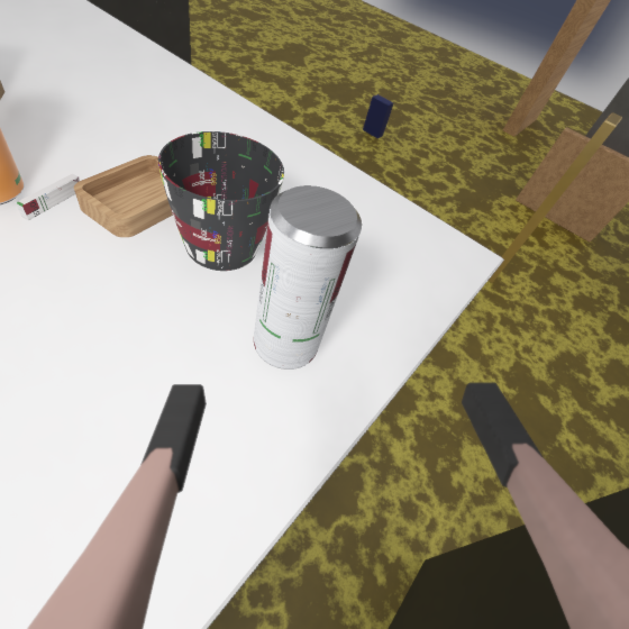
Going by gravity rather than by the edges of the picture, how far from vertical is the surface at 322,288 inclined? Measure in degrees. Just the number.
0
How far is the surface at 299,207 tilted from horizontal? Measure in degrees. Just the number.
0
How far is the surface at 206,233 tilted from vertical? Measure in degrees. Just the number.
10
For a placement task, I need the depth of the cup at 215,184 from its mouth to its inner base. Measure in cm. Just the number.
8
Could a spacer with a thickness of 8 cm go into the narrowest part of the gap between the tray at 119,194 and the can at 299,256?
Yes
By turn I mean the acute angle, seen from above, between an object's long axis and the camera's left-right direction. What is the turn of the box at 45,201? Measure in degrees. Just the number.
64
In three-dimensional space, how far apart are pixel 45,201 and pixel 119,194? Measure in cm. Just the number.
6
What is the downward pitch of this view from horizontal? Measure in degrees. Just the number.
50
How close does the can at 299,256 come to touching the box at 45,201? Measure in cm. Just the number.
23
